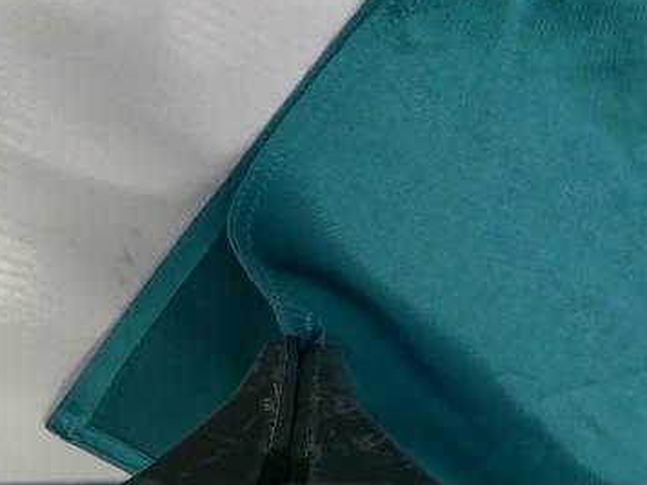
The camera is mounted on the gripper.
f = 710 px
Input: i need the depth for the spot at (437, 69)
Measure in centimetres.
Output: 21.3 cm.
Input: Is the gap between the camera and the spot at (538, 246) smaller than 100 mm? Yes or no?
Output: No.
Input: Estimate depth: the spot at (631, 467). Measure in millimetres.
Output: 291 mm.
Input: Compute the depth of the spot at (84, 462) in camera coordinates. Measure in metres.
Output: 0.223 m.
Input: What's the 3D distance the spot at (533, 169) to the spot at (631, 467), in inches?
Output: 5.7 in.
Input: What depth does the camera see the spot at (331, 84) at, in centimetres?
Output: 20.6 cm.
